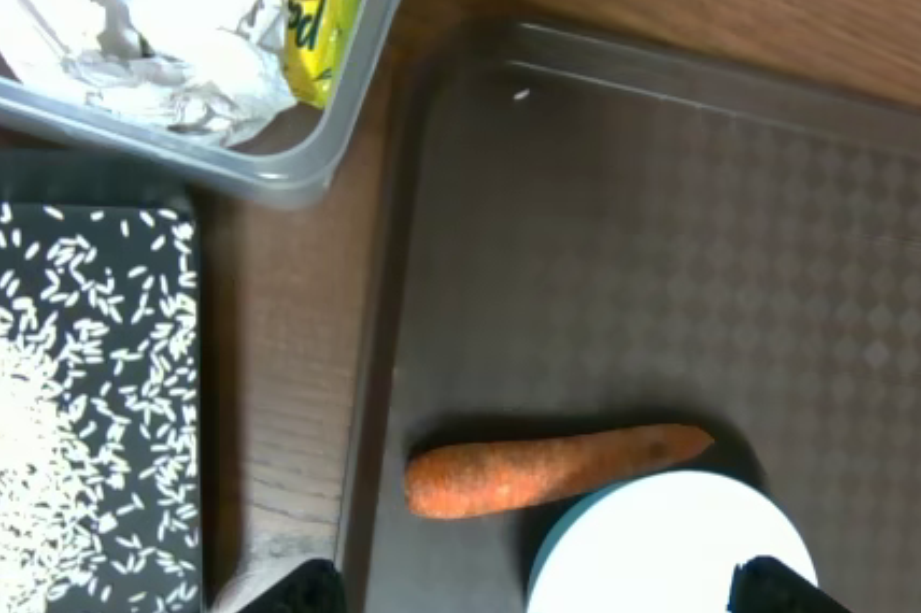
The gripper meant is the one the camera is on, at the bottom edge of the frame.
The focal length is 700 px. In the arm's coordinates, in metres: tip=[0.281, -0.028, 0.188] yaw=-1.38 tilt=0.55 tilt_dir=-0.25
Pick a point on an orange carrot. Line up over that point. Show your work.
Orange carrot: at (474, 478)
Going straight down, the gripper lands at: (410, 444)
Error right in the image: about 0.021 m
Error up in the image: about -0.010 m
Image right, in the arm's axes = (cos(yaw), sin(yaw)) = (cos(-1.38), sin(-1.38)) = (0.190, -0.982)
Image up, in the arm's axes = (-sin(yaw), cos(yaw)) = (0.982, 0.190)
Move = error right * image right + error up * image up = 0.021 * (0.190, -0.982) + (-0.010) * (0.982, 0.190) = (-0.006, -0.023) m
Goal = tip + move = (0.281, -0.028) + (-0.006, -0.023) = (0.275, -0.051) m
Distance to move = sqrt((-0.006)^2 + (-0.023)^2) = 0.024 m
Lined up already (within 0.02 m)? 0.024 >= 0.02, so no
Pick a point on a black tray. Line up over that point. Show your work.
Black tray: at (747, 252)
Going straight down, the gripper lands at: (410, 444)
Error right in the image: about 0.151 m
Error up in the image: about 0.087 m
Image right, in the arm's axes = (cos(yaw), sin(yaw)) = (cos(-1.38), sin(-1.38)) = (0.190, -0.982)
Image up, in the arm's axes = (-sin(yaw), cos(yaw)) = (0.982, 0.190)
Move = error right * image right + error up * image up = 0.151 * (0.190, -0.982) + 0.087 * (0.982, 0.190) = (0.114, -0.132) m
Goal = tip + move = (0.281, -0.028) + (0.114, -0.132) = (0.395, -0.160) m
Distance to move = sqrt(0.114^2 + (-0.132)^2) = 0.174 m
Lined up already (within 0.02 m)? 0.174 >= 0.02, so no
